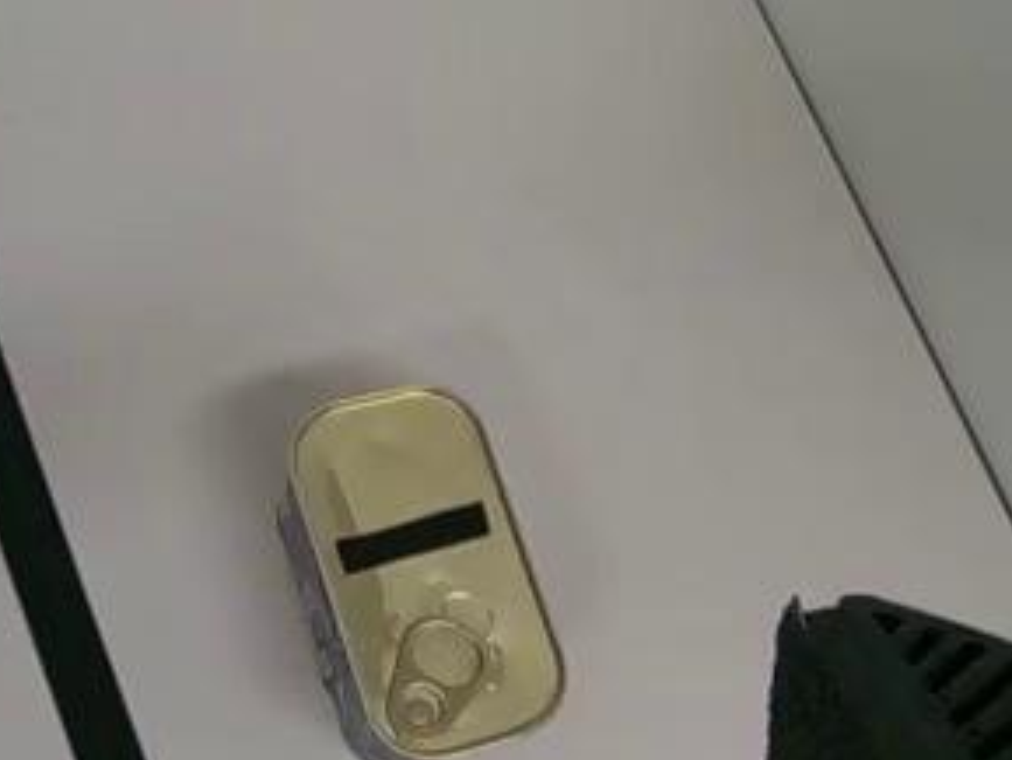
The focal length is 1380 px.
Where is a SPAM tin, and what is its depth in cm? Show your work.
Pixel: (404, 478)
Edges: (352, 396), (471, 751)
Size in the image = √((471 − 352)² + (751 − 396)²) = 374 px
Physical size ≈ 10.1 cm
Depth = focal length × physical size ÷ size in the image = 1380 × 10.1 ÷ 374 = 37.3 cm
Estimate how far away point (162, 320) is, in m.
0.423
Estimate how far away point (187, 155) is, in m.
0.441
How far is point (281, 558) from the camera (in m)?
0.410
